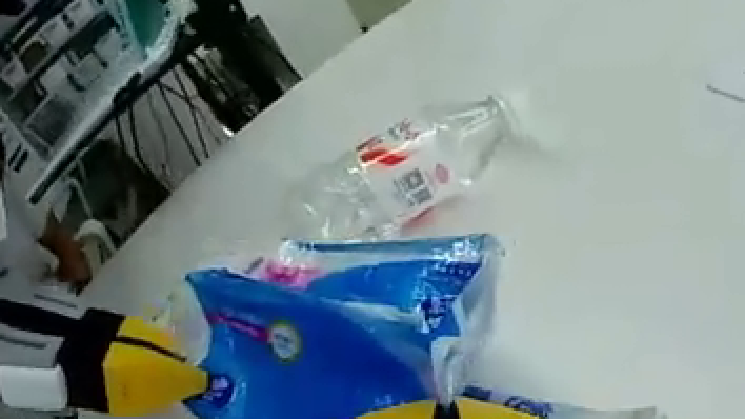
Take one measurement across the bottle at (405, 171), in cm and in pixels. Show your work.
Actual size ≈ 5.5 cm
Edge pixels: (382, 132), (427, 209)
Size in pixels = √((427 − 382)² + (209 − 132)²) = 89 px
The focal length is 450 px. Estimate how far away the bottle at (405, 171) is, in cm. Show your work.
Depth = focal length × actual size / size in pixels = 450 × 5.5 / 89 = 27.8 cm
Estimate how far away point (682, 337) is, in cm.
18.0
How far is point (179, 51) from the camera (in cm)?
46.9
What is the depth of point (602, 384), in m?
0.182
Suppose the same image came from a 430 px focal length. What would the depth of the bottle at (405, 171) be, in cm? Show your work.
Depth = focal length × actual size / size in pixels = 430 × 5.5 / 89 = 26.6 cm
